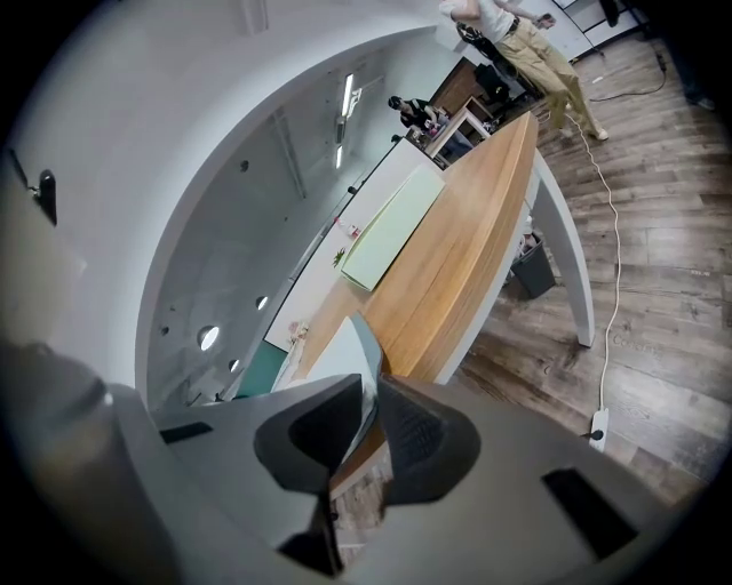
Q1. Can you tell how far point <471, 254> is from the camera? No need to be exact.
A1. The range from the camera to point <471, 254> is 116 millimeters.

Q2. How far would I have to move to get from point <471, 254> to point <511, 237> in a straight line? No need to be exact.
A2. The straight-line distance between point <471, 254> and point <511, 237> is 51 millimeters.

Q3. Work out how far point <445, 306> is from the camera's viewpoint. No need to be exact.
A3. In camera coordinates, point <445, 306> has a depth of 111 millimeters.

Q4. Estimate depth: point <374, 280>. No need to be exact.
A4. The depth at point <374, 280> is 260 millimeters.

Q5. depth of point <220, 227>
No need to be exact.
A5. Seen from the camera, point <220, 227> lies at a depth of 2767 millimeters.

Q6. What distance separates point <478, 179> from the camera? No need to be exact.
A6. The distance from the camera to point <478, 179> is 164 millimeters.

